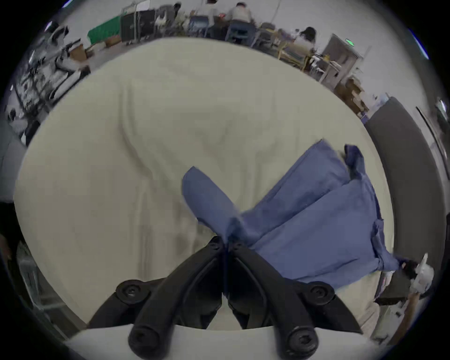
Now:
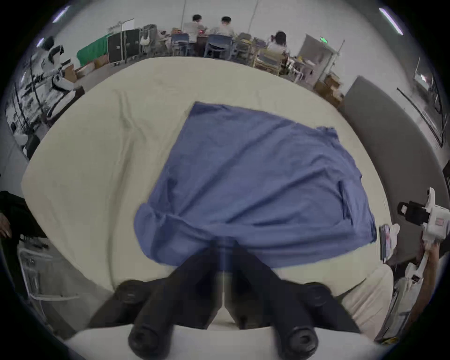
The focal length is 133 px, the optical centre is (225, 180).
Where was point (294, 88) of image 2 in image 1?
[329, 94]
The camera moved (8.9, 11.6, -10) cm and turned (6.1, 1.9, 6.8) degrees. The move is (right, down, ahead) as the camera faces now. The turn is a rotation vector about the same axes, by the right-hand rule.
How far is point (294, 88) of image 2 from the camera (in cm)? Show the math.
Match in image 1: (329, 94)
Lens distortion: too large to triangulate
Estimated depth: about 80.8 cm
